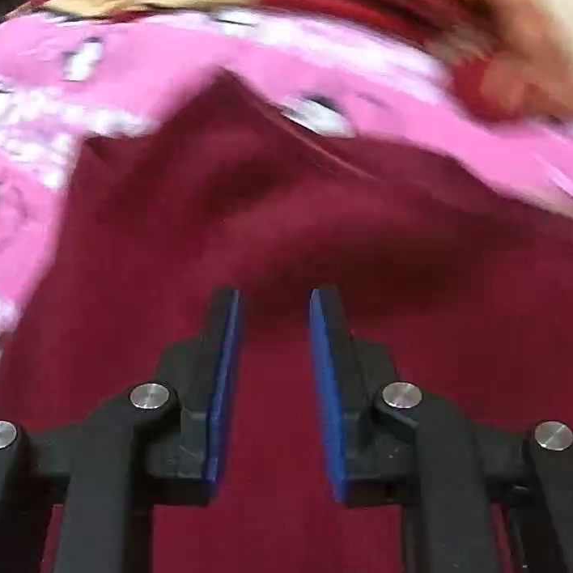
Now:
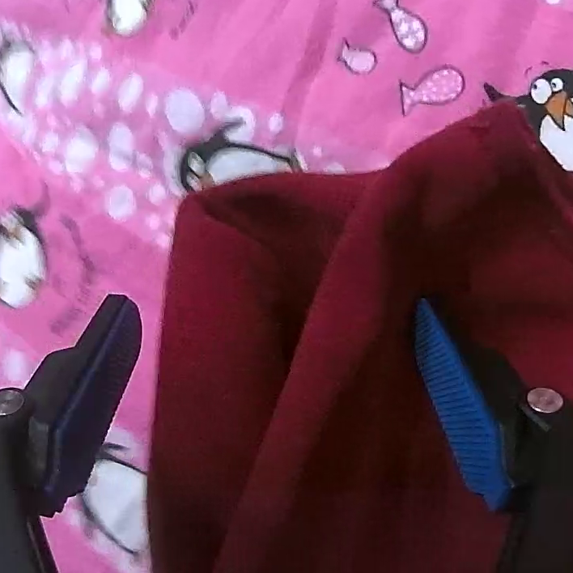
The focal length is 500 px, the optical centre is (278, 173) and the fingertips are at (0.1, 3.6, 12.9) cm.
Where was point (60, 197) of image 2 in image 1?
[13, 175]
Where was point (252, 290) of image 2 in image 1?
[96, 195]
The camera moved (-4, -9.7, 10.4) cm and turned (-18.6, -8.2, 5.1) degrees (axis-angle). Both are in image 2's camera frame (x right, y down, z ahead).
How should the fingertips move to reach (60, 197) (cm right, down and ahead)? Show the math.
Match in image 1: (13, 175)
Lens distortion: large, but it mostly cancels out here
Corrected for the turn = (13, 175) rotated by (18.6, 8.2, -5.1) degrees = (84, 33)
Parallax in y = 33 − 197 = -164 px
Pixels from centre = 33 − 173 = -140 px
Depth = (focal length × move down − pixels from centre × move ahead) ÷ parallax = (500 × (-9.7) − (-140) × 10.4) ÷ (-164) = (-4850 − (-1456)) ÷ (-164) = -3394 ÷ (-164) = 20.7 cm
Right of the camera ≈ -9.7 cm
Down from the camera ≈ 1.1 cm
From the fingertips = (right, down, depth) − fingertips = (-9.7, 1.1, 20.7) − (0.1, 3.6, 12.9) = (-9.8, -2.5, 7.8) cm
Between the fingers? no
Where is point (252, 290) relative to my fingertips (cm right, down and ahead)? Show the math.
Match in image 1: (96, 195)
Lens distortion: small
Corrected for the turn = (96, 195) rotated by (18.6, 8.2, -5.1) degrees = (165, 45)
Parallax in y = 45 − 290 = -245 px
Pixels from centre = 45 − 173 = -128 px
Depth = (focal length × move down − pixels from centre × move ahead) ÷ parallax = (500 × (-9.7) − (-128) × 10.4) ÷ (-245) = (-4850 − (-1331.2)) ÷ (-245) = -3518.8 ÷ (-245) = 14.4 cm
Right of the camera = (x − centre x) × depth ÷ focal length = (252 − 278) × 14.4 ÷ 500 = -0.7 cm
Down from the camera = (y − centre y) × depth ÷ focal length = (290 − 173) × 14.4 ÷ 500 = 3.4 cm
From the fingertips = (right, down, depth) − fingertips = (-0.7, 3.4, 14.4) − (0.1, 3.6, 12.9) = (-0.8, -0.2, 1.5) cm
Between the fingers? maybe
